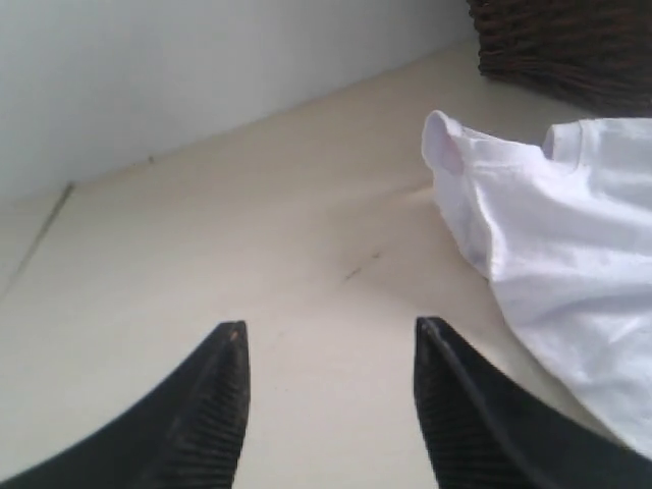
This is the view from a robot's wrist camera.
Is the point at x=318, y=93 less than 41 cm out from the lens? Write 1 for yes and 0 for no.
0
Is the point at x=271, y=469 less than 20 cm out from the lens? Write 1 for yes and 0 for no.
0
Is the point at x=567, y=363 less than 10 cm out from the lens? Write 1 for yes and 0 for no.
0
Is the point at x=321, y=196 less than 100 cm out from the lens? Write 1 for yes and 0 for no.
1
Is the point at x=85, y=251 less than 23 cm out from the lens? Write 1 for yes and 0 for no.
0
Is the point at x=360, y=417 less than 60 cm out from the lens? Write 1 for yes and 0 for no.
1
